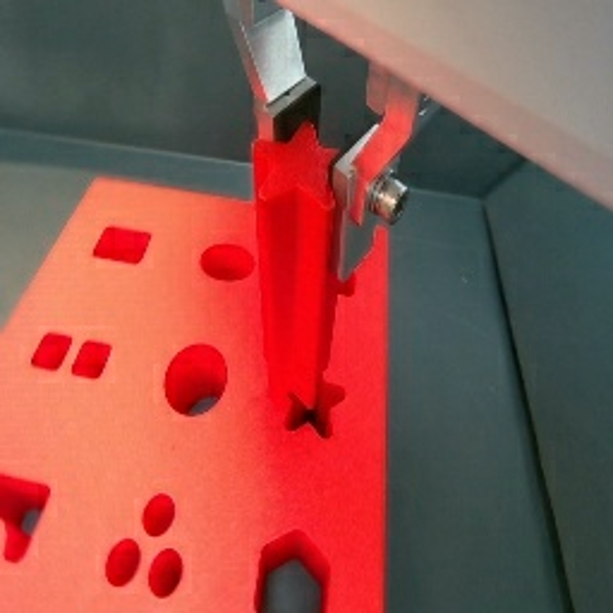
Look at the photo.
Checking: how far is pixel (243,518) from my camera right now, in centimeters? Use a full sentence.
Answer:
The distance between the lens and pixel (243,518) is 17.7 centimeters.
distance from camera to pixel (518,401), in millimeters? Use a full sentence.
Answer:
The depth of pixel (518,401) is 270 millimeters.
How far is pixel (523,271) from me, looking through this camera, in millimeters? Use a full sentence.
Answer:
In camera coordinates, pixel (523,271) has a depth of 300 millimeters.
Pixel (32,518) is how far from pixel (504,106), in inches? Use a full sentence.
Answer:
From pixel (504,106) to pixel (32,518) it is 10.1 inches.
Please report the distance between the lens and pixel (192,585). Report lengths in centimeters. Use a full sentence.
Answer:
The camera is separated from pixel (192,585) by 16.3 centimeters.
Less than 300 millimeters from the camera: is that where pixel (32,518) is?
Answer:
yep
